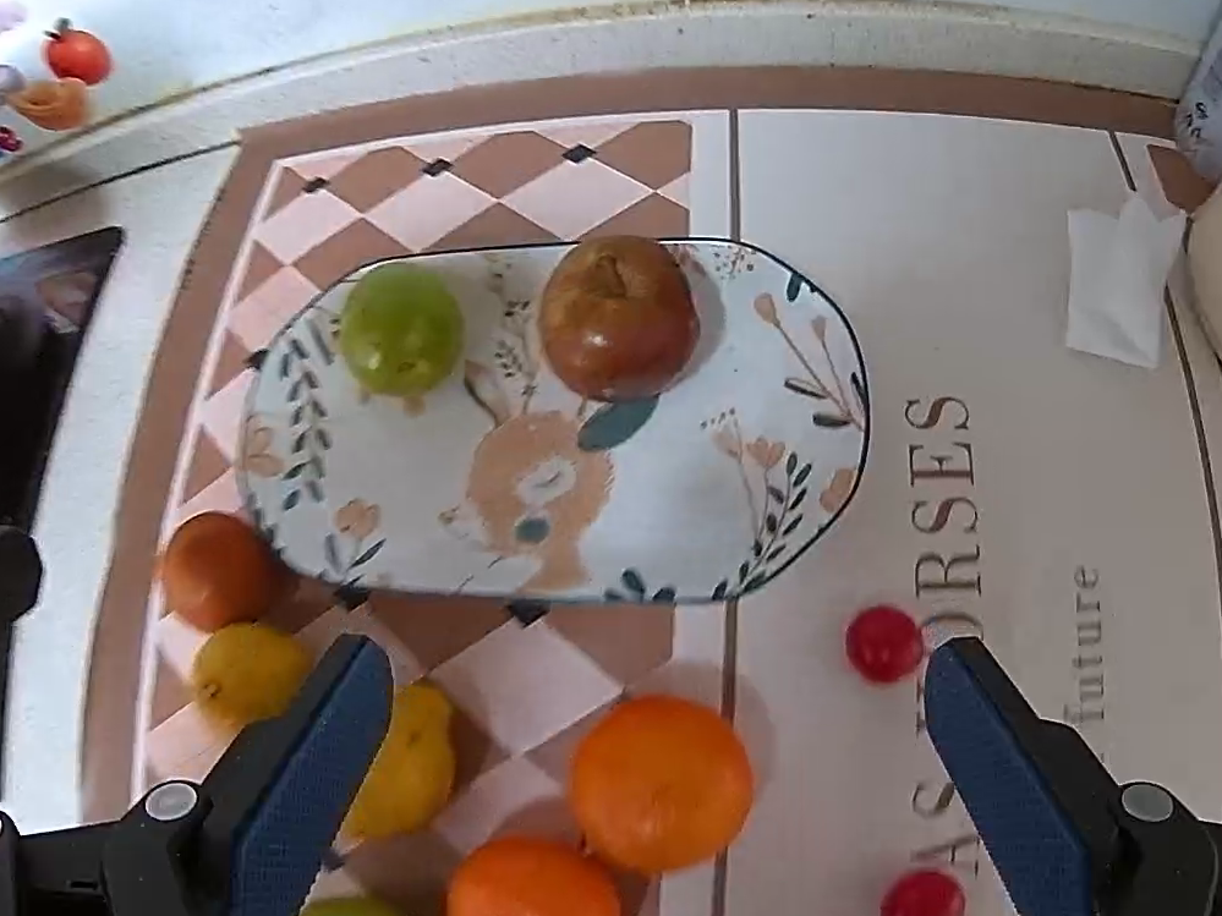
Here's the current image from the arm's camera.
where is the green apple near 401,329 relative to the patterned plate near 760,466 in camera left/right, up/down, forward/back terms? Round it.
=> left by 14 cm; up by 6 cm; back by 1 cm
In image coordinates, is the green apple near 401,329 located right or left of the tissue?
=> left
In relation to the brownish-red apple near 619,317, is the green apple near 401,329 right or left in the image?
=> left
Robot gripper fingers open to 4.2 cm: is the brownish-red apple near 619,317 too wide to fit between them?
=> yes
